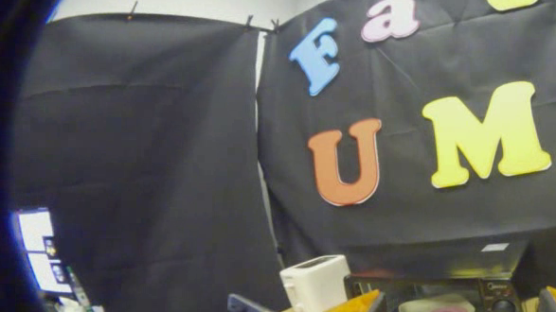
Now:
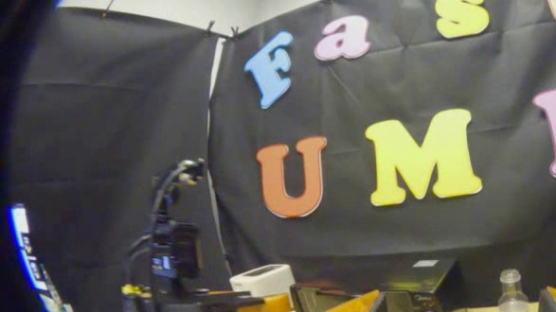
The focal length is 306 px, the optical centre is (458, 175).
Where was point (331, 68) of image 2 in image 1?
[380, 49]
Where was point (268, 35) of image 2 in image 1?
[311, 23]
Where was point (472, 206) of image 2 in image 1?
[541, 184]
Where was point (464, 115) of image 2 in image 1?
[527, 88]
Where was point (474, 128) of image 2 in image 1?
[538, 100]
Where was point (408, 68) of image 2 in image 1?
[462, 43]
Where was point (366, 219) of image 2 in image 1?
[427, 203]
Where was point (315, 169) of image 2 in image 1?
[371, 153]
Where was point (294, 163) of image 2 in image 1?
[348, 148]
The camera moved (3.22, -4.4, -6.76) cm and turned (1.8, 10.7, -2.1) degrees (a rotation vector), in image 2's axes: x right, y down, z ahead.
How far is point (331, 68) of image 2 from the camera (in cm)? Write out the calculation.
Match in image 1: (380, 49)
Lens distortion: too large to triangulate
Depth by eye ~ 100.5 cm
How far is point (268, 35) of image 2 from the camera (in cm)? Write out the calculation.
Match in image 1: (311, 23)
Lens distortion: too large to triangulate
Depth by eye ~ 104.6 cm
